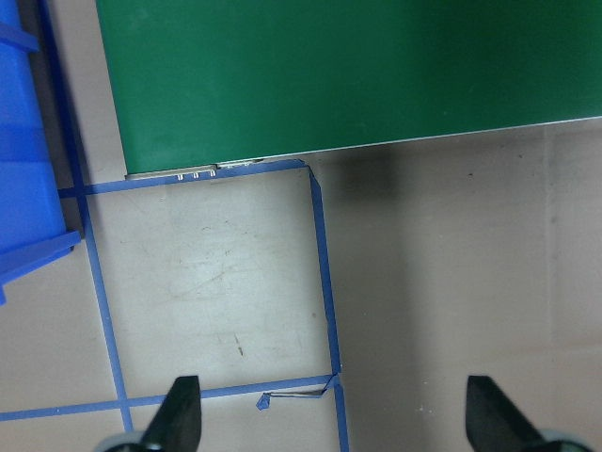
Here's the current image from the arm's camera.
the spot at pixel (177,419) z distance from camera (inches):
4.7
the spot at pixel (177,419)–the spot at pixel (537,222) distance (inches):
17.6
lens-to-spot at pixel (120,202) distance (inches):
17.7
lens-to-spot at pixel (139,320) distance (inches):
18.5
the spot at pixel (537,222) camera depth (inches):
18.2
